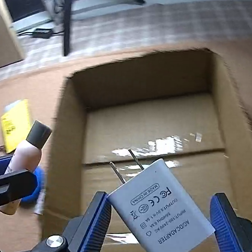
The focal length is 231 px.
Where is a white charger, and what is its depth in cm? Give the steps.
Position in the image: (163, 217)
Endpoints: (134, 234), (188, 193)
Apparent size = √((188 − 134)² + (234 − 193)²) = 68 px
Actual size ≈ 3.3 cm
Distance = focal length × actual size / apparent size = 231 × 3.3 / 68 = 11.2 cm
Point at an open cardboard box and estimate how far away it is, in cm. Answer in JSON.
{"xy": [147, 80], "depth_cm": 25.6}
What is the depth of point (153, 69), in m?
0.24
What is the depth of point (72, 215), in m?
0.20
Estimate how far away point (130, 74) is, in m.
0.25
